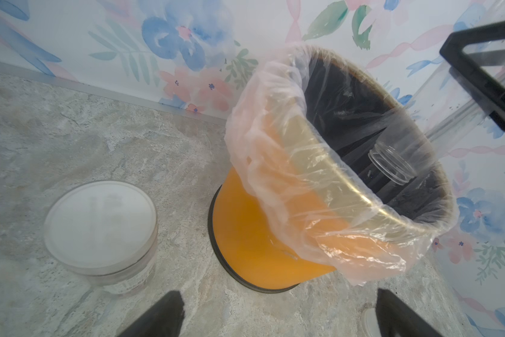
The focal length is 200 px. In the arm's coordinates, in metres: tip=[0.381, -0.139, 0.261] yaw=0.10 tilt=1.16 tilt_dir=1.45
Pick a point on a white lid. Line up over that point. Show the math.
White lid: at (100, 225)
Going straight down, the gripper lands at: (196, 328)
Gap right in the image: about -0.103 m
Gap up in the image: about 0.047 m
Image right, in the arm's axes = (cos(yaw), sin(yaw)) = (cos(0.10), sin(0.10)) = (0.995, 0.100)
Image up, in the arm's axes = (-sin(yaw), cos(yaw)) = (-0.100, 0.995)
Move = gap right * image right + gap up * image up = -0.103 * (0.995, 0.100) + 0.047 * (-0.100, 0.995) = (-0.107, 0.036) m
Target = tip + move = (0.381, -0.139) + (-0.107, 0.036) = (0.274, -0.103) m
Distance to move = sqrt((-0.107)^2 + 0.036^2) = 0.113 m
Lined up already (within 0.02 m)? 0.113 >= 0.02, so no
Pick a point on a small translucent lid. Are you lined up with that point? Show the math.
Small translucent lid: at (369, 323)
Going straight down, the gripper lands at: (196, 328)
Gap right in the image: about 0.328 m
Gap up in the image: about 0.014 m
Image right, in the arm's axes = (cos(yaw), sin(yaw)) = (cos(0.10), sin(0.10)) = (0.995, 0.100)
Image up, in the arm's axes = (-sin(yaw), cos(yaw)) = (-0.100, 0.995)
Move = gap right * image right + gap up * image up = 0.328 * (0.995, 0.100) + 0.014 * (-0.100, 0.995) = (0.325, 0.047) m
Target = tip + move = (0.381, -0.139) + (0.325, 0.047) = (0.706, -0.092) m
Distance to move = sqrt(0.325^2 + 0.047^2) = 0.328 m
Lined up (within 0.02 m)? 0.328 >= 0.02, so no
